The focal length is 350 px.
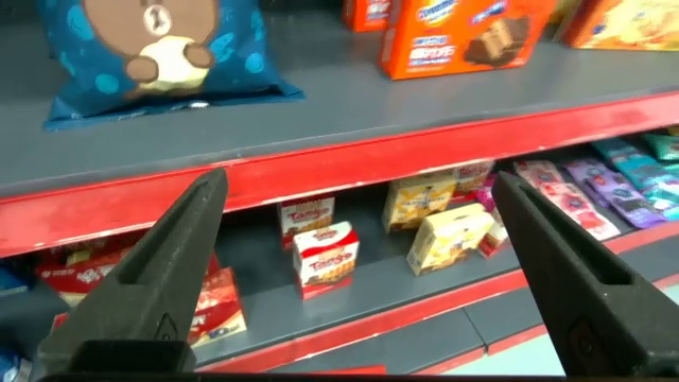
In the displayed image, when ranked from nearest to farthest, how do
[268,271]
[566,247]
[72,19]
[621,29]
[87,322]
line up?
[87,322] → [566,247] → [72,19] → [621,29] → [268,271]

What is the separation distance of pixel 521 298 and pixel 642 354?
3.960 feet

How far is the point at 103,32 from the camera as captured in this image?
0.251m

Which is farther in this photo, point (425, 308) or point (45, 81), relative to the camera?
point (425, 308)

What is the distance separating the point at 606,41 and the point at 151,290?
615 millimetres

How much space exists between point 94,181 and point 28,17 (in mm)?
297

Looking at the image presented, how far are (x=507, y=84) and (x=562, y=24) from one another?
0.189 m

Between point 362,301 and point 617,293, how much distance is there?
2.022 feet

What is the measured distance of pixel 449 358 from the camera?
98.6cm

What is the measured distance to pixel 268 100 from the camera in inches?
13.35

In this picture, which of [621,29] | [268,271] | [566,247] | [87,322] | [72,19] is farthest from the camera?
[268,271]

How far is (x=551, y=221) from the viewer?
10.0cm

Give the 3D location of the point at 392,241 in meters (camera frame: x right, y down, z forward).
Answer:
(0.115, 0.108, 0.756)

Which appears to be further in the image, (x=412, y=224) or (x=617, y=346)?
(x=412, y=224)

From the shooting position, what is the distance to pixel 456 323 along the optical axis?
104.1cm

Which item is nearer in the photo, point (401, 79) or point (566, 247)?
point (566, 247)

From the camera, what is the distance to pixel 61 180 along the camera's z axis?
0.247 metres

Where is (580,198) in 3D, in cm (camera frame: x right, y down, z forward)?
(60.3, 1.8, 86.4)

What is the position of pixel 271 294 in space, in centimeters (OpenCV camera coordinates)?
(-12.7, 19.3, 65.2)

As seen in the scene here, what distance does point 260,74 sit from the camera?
316mm

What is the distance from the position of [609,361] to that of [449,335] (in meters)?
1.057

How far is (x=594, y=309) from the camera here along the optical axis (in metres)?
0.076

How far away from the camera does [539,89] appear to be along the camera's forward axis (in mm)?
385
